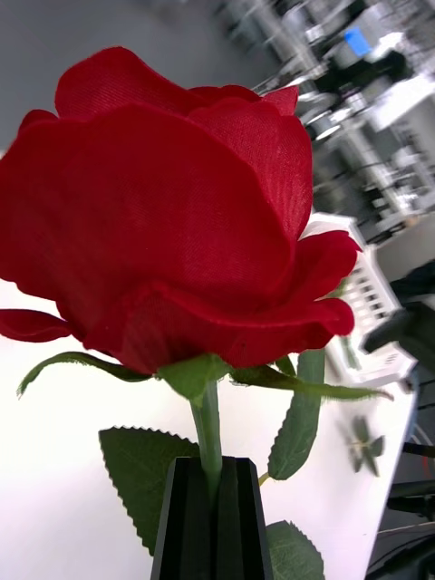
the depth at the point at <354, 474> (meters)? 0.625 m
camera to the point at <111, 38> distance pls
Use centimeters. 238.9 cm
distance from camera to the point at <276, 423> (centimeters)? 54.1 cm
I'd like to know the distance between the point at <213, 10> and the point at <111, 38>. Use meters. 2.677 m
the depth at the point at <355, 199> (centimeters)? 378.3 cm
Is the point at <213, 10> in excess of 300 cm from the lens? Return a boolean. true
